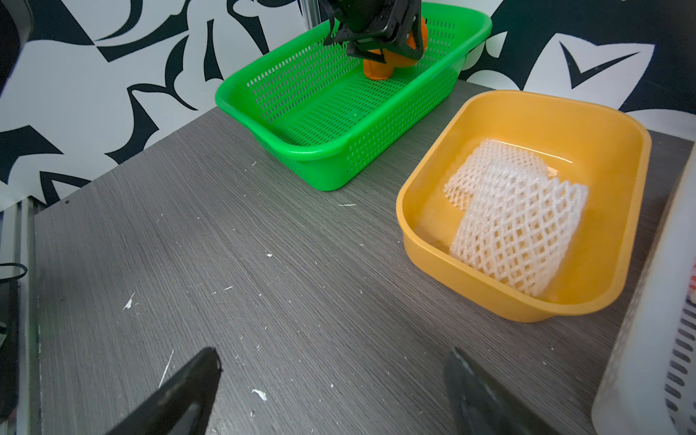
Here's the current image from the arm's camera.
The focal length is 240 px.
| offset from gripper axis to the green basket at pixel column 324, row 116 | left 0.9in / up 1.8in |
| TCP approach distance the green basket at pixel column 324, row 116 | 16.1in |
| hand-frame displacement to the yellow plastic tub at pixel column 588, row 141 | right 11.0in / up 1.6in / forward 8.6in |
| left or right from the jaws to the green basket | left |
